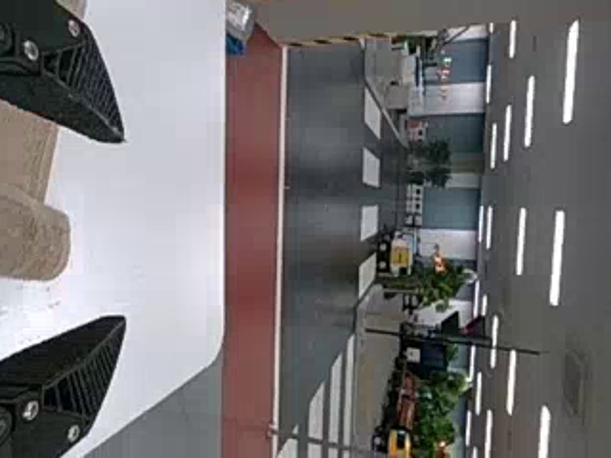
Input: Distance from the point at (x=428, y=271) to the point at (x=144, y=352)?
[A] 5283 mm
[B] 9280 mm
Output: [B] 9280 mm
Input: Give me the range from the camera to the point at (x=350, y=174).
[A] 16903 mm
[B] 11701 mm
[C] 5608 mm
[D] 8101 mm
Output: [C] 5608 mm
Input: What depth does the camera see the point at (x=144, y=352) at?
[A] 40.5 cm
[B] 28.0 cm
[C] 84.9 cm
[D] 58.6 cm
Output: [A] 40.5 cm
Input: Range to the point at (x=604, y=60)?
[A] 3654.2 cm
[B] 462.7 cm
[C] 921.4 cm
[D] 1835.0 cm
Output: [B] 462.7 cm
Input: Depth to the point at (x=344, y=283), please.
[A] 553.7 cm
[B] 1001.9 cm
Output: [A] 553.7 cm
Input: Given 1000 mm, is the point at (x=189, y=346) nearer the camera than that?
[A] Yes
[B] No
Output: [A] Yes
